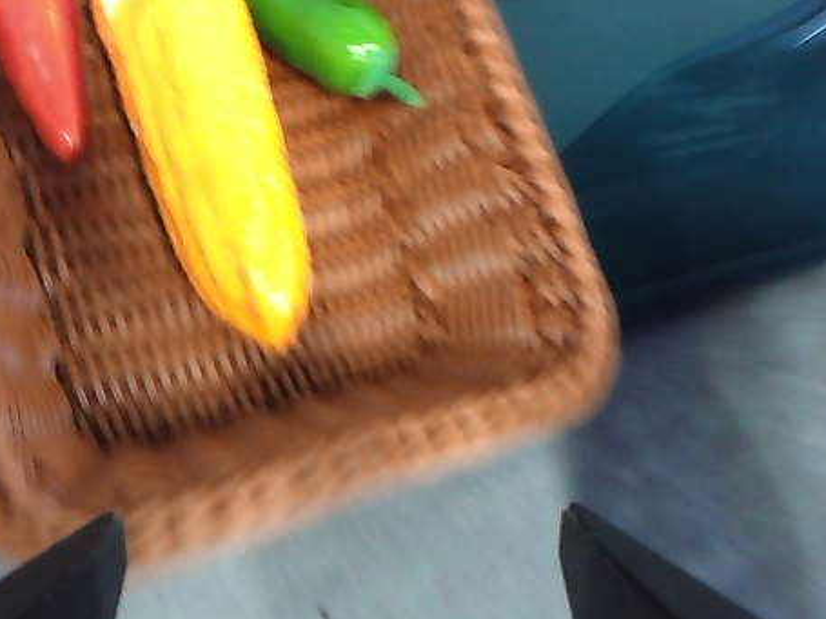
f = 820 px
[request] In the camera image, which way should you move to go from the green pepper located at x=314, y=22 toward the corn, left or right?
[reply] Left
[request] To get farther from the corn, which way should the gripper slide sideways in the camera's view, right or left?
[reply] Right
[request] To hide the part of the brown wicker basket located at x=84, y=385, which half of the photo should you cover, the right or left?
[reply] Left
